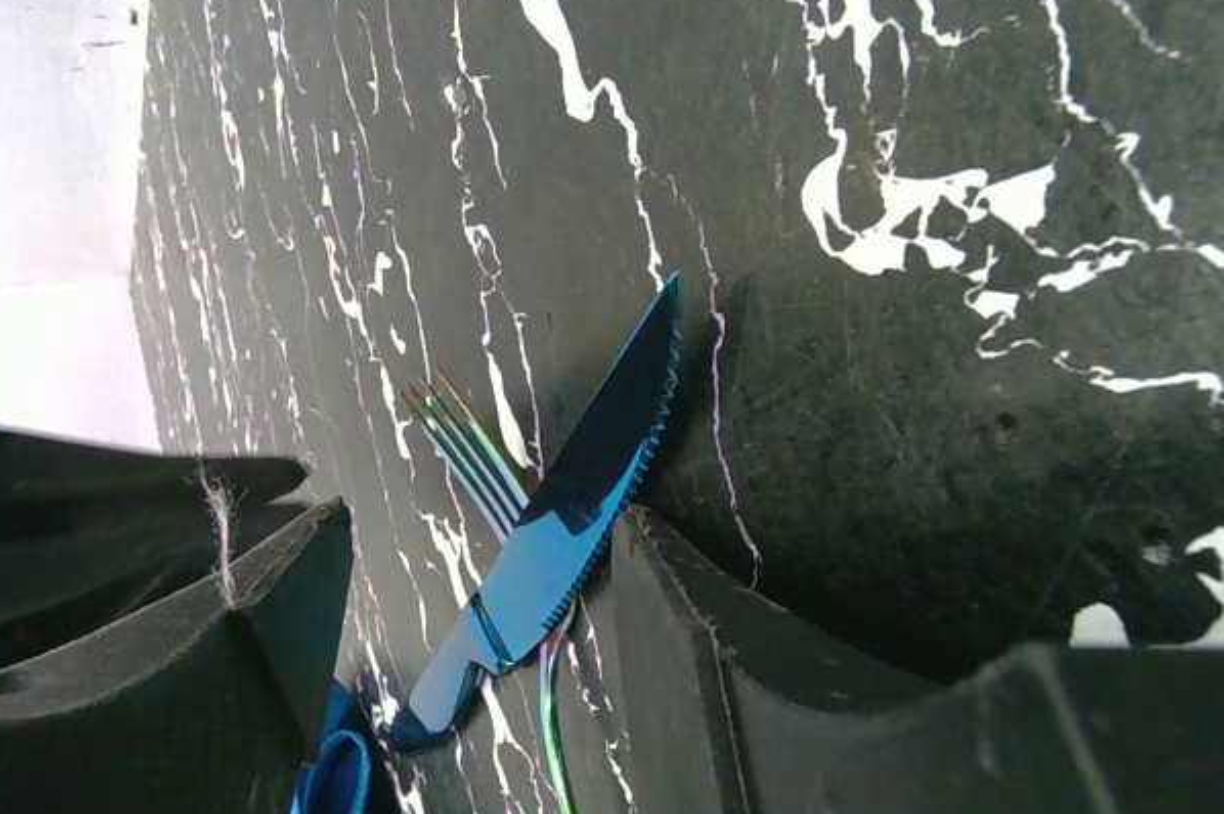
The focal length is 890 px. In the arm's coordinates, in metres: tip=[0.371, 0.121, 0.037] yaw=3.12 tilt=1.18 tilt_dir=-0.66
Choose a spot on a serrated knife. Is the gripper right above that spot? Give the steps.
Serrated knife: pixel (547, 559)
Spot straight below the gripper: (582, 503)
Gap right in the image: about -0.013 m
Gap up in the image: about -0.016 m
Image right, in the arm's axes = (cos(yaw), sin(yaw)) = (cos(3.12), sin(3.12)) = (-1.000, 0.022)
Image up, in the arm's axes = (-sin(yaw), cos(yaw)) = (-0.022, -1.000)
Move = gap right * image right + gap up * image up = -0.013 * (-1.000, 0.022) + (-0.016) * (-0.022, -1.000) = (0.013, 0.016) m
Target = tip + move = (0.371, 0.121) + (0.013, 0.016) = (0.384, 0.137) m
Length of the move = sqrt(0.013^2 + 0.016^2) = 0.021 m
Lined up (within 0.02 m)? 0.021 >= 0.02, so no
